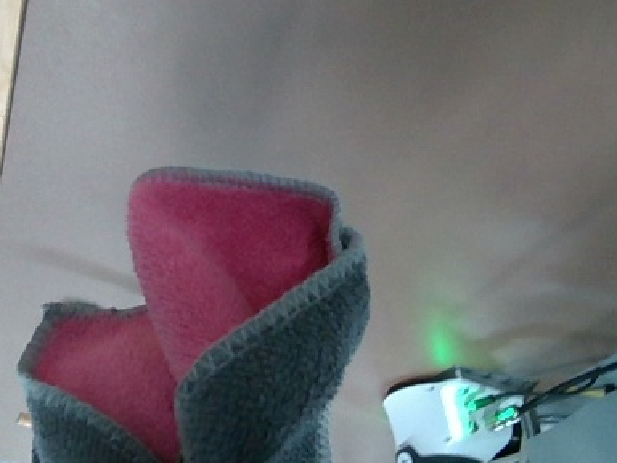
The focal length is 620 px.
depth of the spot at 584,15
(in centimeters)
45.1 cm
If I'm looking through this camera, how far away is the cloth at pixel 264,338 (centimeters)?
12.7 cm
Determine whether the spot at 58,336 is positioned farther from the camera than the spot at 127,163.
no
